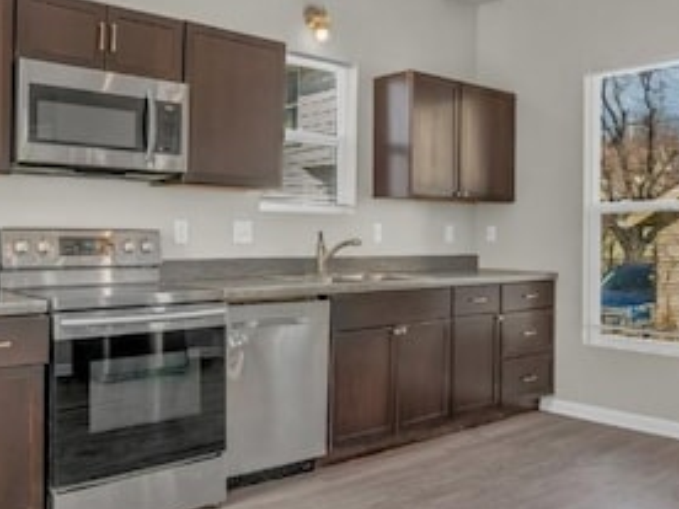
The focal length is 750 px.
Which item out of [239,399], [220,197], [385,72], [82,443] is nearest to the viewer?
[82,443]

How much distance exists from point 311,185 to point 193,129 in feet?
3.90

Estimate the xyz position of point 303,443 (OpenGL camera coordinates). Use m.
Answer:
(-0.18, -0.91, -3.65)

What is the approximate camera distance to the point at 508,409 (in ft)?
16.0

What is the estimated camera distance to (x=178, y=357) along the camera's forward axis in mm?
3066

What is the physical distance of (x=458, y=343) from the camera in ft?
14.6

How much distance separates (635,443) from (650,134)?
6.15 ft

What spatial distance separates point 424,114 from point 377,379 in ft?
5.67

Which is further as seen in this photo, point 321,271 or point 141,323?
point 321,271

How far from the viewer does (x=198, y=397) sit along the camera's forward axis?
315 cm

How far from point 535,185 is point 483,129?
1.80 feet

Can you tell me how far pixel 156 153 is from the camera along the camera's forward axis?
3.30 meters

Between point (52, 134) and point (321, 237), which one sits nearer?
point (52, 134)

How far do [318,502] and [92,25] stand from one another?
2.28 meters

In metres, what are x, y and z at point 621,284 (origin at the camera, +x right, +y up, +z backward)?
(1.77, -0.18, -4.93)

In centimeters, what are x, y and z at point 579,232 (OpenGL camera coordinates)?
(155, 15, -504)

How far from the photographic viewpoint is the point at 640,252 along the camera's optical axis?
190 inches

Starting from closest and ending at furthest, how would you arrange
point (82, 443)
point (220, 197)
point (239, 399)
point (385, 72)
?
point (82, 443) < point (239, 399) < point (220, 197) < point (385, 72)

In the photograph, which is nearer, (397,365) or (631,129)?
(397,365)

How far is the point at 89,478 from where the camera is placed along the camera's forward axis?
110 inches

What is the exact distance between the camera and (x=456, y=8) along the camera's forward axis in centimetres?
542

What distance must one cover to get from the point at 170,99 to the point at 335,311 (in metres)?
1.31

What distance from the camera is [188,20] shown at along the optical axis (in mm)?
3745
